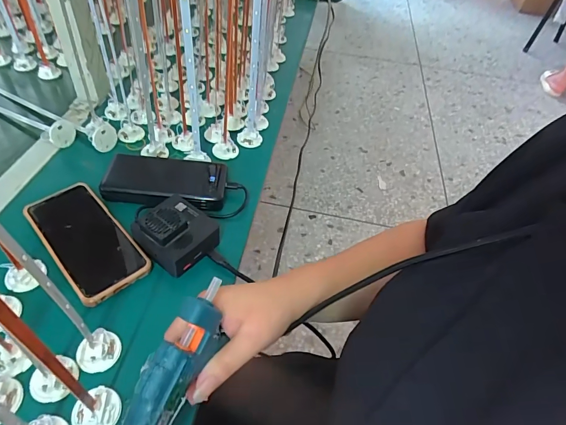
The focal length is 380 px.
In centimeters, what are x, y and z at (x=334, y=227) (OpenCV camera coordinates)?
(19.4, 5.7, 145.1)

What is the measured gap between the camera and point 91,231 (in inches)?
16.77

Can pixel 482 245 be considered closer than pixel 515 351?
No

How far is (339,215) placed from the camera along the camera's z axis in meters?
1.507

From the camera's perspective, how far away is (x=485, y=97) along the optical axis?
2.245 m

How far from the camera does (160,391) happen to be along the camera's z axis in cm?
25.9

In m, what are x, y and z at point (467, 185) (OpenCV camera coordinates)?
(0.793, -0.116, 1.689)

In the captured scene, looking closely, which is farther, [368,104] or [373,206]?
[368,104]

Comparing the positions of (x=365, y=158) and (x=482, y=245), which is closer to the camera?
(x=482, y=245)

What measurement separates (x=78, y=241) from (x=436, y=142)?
179.0 cm

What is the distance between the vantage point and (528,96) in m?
2.280

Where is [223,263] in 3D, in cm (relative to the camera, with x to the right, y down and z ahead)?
(-6.7, 5.7, 42.0)

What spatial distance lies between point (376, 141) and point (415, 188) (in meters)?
0.338

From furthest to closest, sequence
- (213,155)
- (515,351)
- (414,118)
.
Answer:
(414,118)
(213,155)
(515,351)

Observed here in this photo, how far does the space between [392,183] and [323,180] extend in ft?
0.973

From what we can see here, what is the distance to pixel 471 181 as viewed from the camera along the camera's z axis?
1.706 m

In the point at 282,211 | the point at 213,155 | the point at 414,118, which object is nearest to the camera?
the point at 213,155

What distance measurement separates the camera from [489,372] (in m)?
0.183

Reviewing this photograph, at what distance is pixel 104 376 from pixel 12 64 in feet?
2.037

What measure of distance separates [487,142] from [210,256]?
1.885 m

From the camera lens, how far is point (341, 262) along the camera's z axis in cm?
38.7

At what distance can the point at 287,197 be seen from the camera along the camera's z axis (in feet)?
5.074

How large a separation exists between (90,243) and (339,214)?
1179 millimetres
